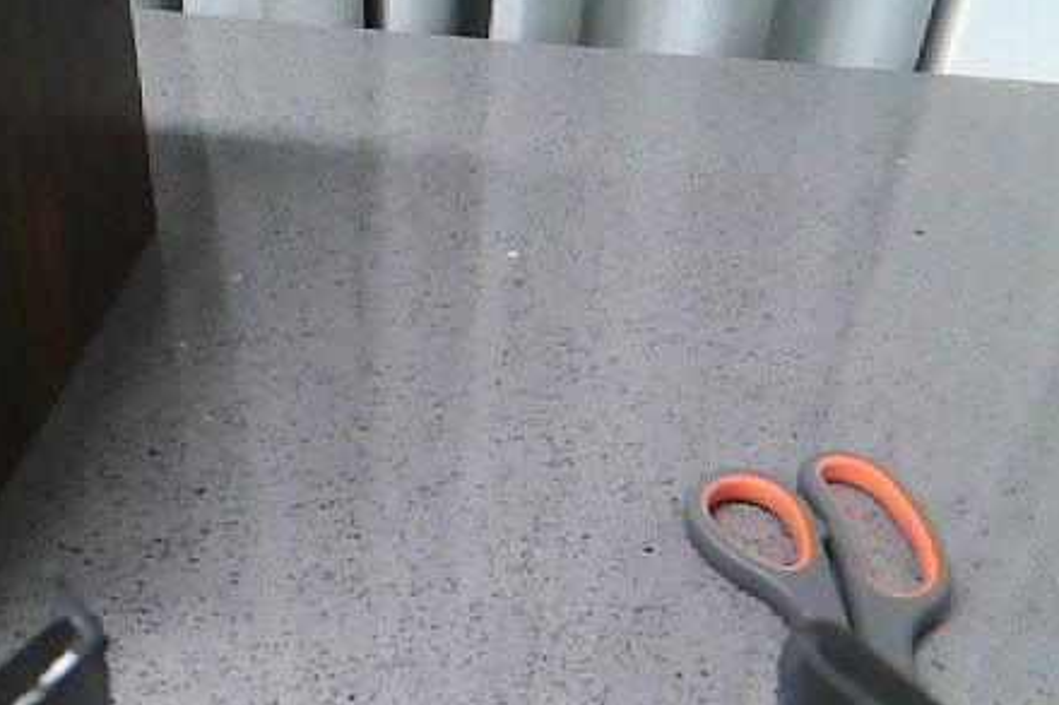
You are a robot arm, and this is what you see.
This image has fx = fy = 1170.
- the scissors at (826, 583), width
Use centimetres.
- 7.6 cm
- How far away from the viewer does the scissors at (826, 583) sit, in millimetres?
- 356 mm
